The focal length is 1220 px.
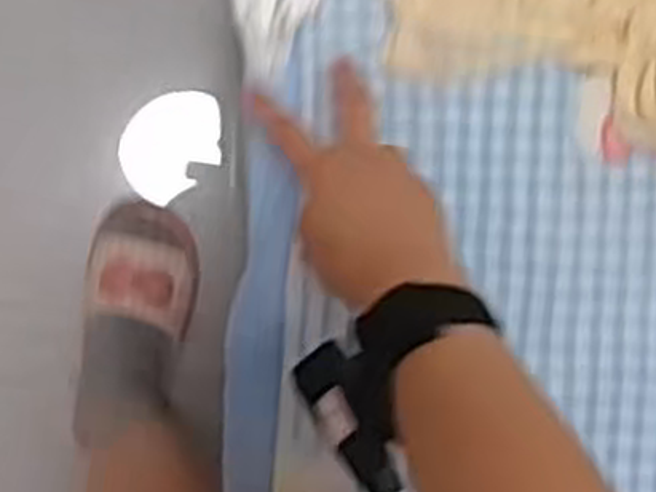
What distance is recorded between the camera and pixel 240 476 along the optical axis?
2.595ft

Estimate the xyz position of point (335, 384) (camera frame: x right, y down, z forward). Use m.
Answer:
(0.003, 0.062, 0.563)

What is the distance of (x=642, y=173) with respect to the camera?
0.779m

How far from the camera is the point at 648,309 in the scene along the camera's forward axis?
0.783 m

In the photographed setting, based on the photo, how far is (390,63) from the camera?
0.753m

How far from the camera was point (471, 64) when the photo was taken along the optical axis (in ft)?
2.557

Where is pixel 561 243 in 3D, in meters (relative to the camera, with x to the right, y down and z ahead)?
(0.147, -0.002, 0.776)

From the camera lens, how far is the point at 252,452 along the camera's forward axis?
78.7 centimetres

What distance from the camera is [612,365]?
0.782 meters

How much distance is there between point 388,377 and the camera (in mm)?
532

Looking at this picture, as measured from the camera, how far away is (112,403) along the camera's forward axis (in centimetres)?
113.0
